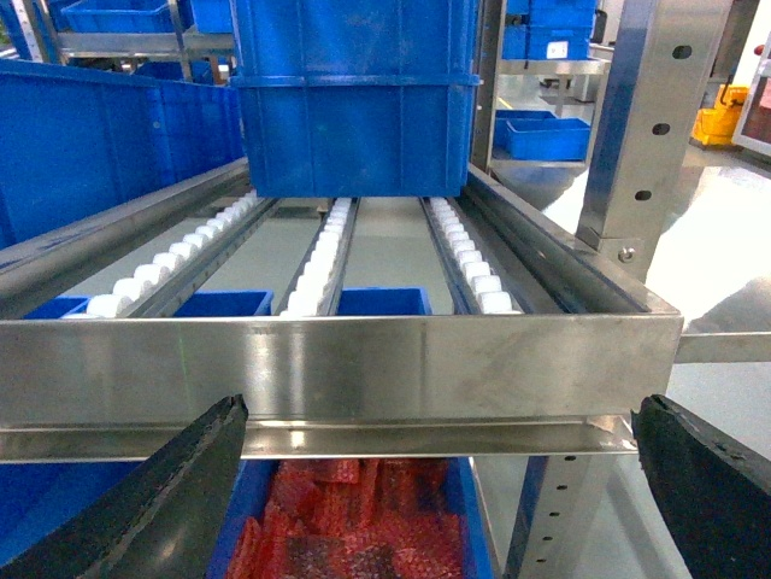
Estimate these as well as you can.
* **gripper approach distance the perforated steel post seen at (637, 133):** 0.279 metres
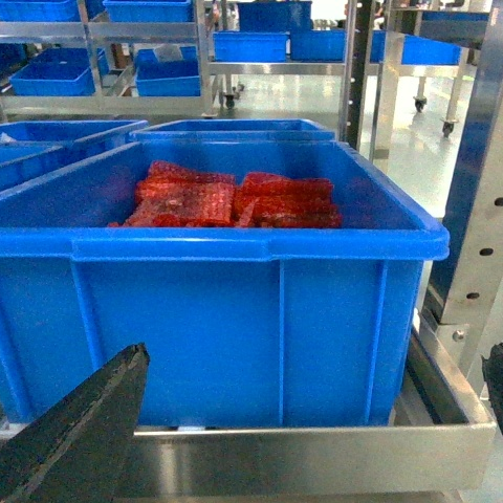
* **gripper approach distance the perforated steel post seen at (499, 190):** 0.251 metres
